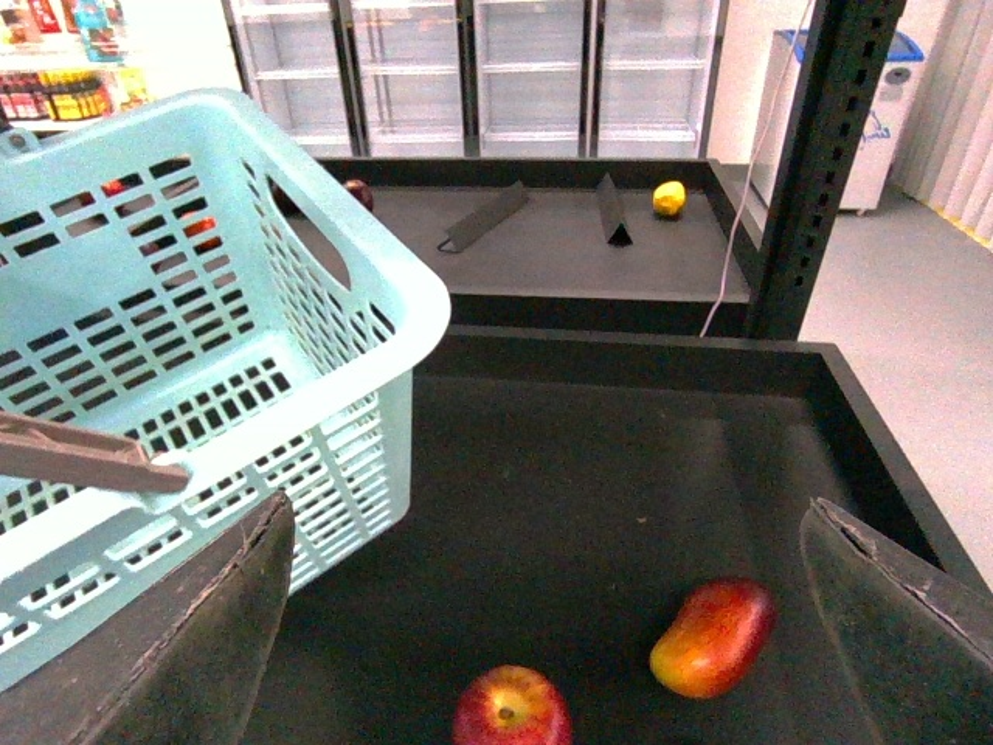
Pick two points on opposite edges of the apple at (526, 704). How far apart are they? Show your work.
True size ≈ 7.3 cm
Endpoints: (458, 704), (565, 704)
Size in the image = 565 − 458 = 107 px
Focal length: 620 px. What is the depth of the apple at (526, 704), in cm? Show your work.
Depth = focal length × true size ÷ size in the image = 620 × 7.3 ÷ 107 = 42.3 cm
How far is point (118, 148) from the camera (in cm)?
37.1
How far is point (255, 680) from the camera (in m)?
0.09
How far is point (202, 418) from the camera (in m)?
0.45
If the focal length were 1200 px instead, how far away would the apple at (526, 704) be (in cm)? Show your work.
Depth = focal length × true size ÷ size in the image = 1200 × 7.3 ÷ 107 = 81.9 cm
